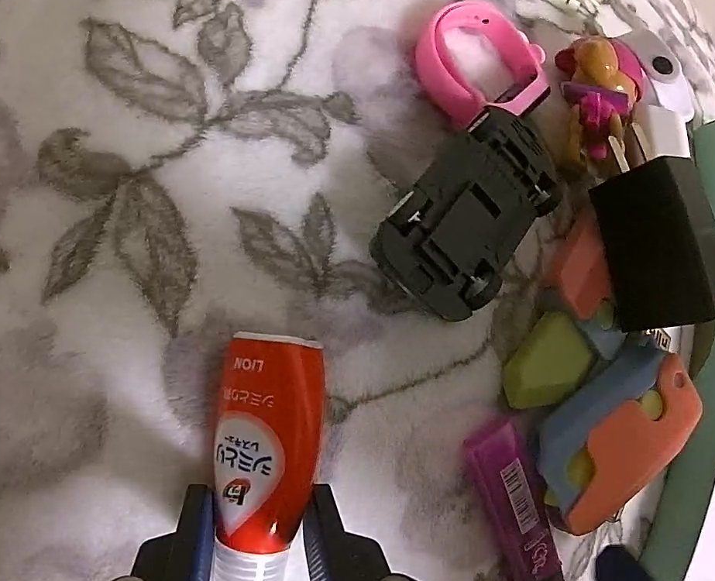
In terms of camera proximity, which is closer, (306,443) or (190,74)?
(306,443)

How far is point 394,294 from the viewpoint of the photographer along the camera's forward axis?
0.14 meters

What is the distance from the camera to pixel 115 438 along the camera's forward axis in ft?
0.35

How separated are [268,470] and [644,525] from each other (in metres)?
0.19

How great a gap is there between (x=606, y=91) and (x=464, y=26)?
62mm

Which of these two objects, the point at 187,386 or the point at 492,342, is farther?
the point at 492,342

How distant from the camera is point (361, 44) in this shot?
155 mm

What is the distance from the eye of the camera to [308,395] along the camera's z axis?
0.11 m

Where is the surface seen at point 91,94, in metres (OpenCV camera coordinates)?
(-0.074, -0.062, 0.118)

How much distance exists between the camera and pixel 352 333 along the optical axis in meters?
0.14

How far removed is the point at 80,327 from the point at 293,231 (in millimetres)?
64

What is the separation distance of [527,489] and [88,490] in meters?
0.13

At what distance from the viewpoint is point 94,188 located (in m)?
0.11

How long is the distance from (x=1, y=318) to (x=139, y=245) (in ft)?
0.14

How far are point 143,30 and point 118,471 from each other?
13.6cm

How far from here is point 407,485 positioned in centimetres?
13.5

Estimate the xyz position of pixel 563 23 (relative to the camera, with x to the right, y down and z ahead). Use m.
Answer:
(0.115, -0.143, 0.207)

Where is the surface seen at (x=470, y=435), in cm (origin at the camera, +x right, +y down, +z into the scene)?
(3.8, 4.4, 14.5)

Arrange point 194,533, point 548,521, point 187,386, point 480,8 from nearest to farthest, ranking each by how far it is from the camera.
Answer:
1. point 194,533
2. point 187,386
3. point 548,521
4. point 480,8

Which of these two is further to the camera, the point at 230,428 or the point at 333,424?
the point at 333,424

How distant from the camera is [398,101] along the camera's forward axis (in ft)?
0.51

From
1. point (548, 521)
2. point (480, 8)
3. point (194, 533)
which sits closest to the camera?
point (194, 533)

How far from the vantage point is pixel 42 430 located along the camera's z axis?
0.10 meters
